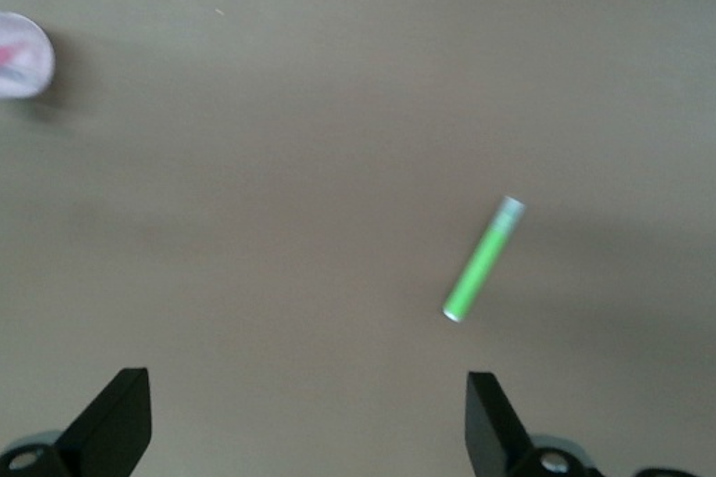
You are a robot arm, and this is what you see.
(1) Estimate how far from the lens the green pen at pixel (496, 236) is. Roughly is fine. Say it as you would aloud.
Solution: Five hundred seven millimetres
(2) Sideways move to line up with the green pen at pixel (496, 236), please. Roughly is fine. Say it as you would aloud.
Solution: Right: one hundred fifty-two millimetres
